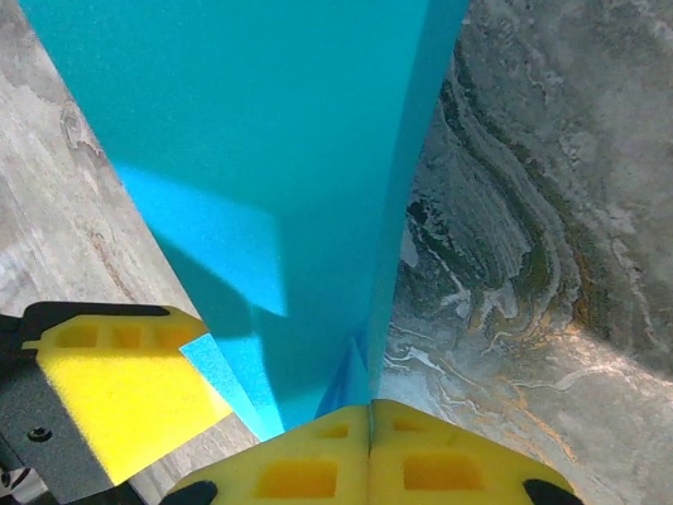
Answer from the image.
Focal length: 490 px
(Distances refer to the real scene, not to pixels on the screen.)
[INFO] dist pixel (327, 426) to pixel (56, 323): 10.0 cm
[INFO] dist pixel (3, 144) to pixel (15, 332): 29.7 cm
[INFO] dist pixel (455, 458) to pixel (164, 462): 30.1 cm
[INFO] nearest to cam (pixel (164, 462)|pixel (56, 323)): pixel (56, 323)
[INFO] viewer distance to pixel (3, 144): 37.0 cm
